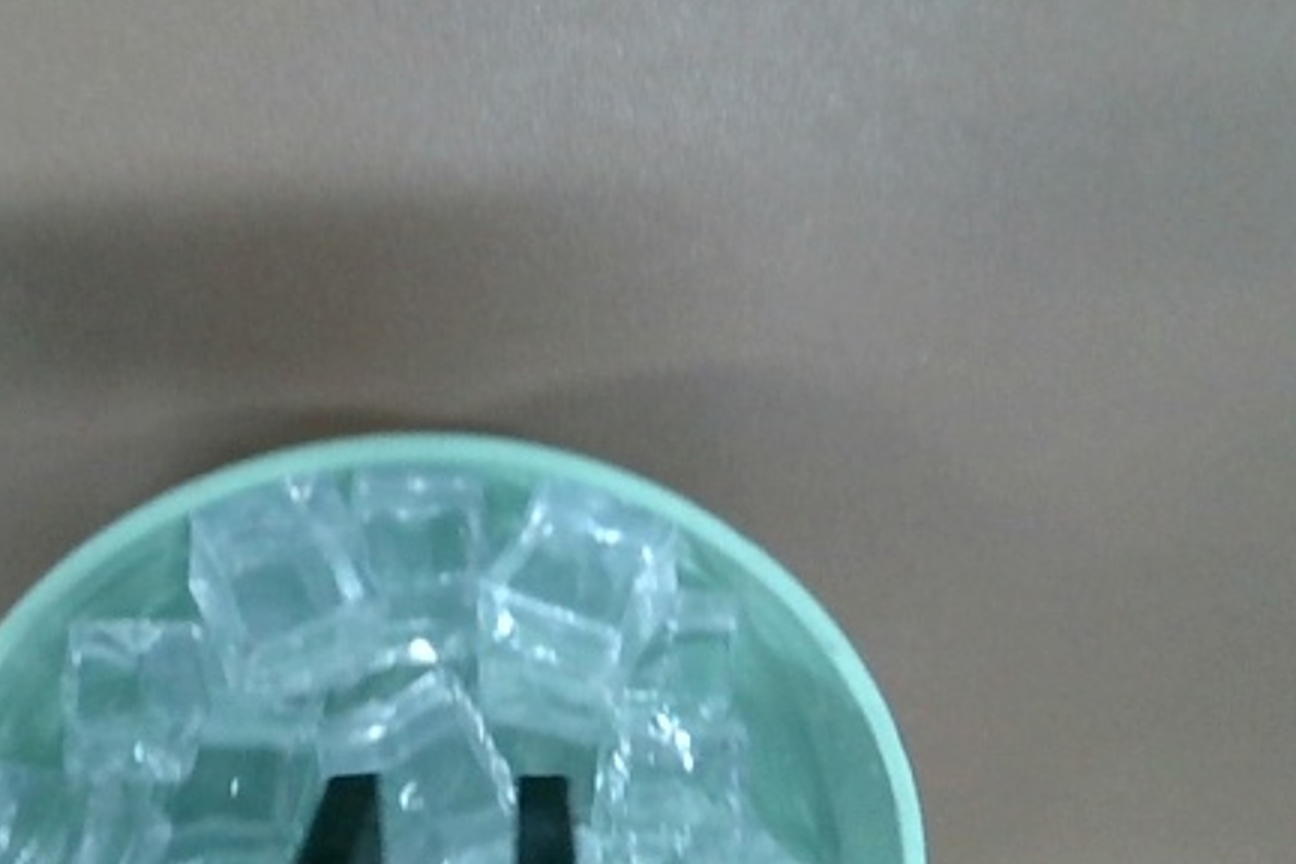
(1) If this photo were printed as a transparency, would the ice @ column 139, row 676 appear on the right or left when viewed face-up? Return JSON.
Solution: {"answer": "left"}
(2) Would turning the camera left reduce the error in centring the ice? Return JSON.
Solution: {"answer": "yes"}
